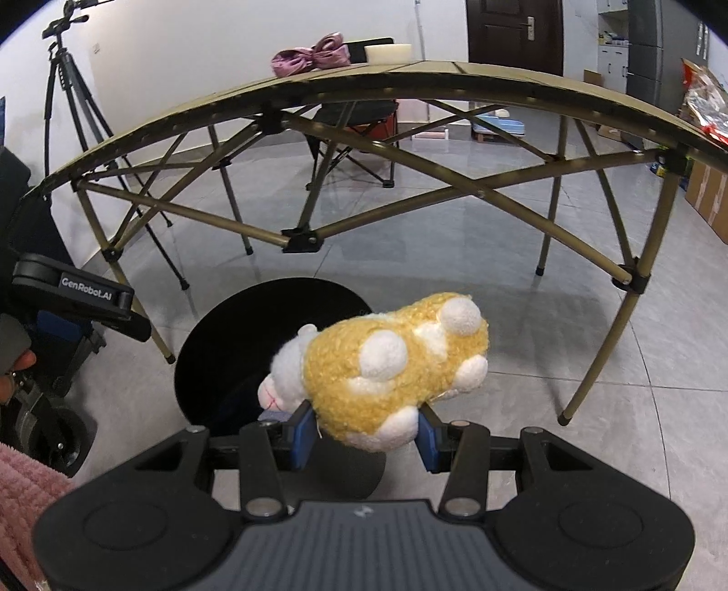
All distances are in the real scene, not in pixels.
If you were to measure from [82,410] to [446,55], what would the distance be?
82.41 inches

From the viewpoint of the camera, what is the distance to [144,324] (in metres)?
0.21

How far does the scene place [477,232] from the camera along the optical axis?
0.93 meters

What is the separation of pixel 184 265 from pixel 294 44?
4.779 ft

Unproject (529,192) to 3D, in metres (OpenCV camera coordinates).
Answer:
(0.633, -0.528, 1.120)

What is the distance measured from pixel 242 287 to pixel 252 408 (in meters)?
0.49

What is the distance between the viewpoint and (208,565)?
0.125ft

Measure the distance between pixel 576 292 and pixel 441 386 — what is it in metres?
0.77

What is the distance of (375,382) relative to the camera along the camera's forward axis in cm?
11.9

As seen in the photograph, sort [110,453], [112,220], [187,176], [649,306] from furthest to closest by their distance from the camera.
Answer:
[112,220] > [649,306] > [110,453] > [187,176]

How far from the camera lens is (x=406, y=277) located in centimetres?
80.7

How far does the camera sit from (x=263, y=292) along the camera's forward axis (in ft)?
1.29

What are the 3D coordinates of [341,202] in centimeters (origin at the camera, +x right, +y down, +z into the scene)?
(-8.7, -44.2, 113.2)

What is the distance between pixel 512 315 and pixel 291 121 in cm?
59.4

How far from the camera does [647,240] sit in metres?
0.26

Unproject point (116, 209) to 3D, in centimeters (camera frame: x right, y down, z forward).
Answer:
(-103.3, -49.6, 105.8)

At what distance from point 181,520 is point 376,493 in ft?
1.53

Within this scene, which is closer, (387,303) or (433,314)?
(433,314)

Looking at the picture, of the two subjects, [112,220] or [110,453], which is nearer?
[110,453]

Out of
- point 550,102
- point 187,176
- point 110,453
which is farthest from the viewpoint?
point 110,453

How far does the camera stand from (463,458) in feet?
0.25

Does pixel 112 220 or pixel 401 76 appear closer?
pixel 401 76

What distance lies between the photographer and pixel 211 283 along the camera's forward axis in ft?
2.89
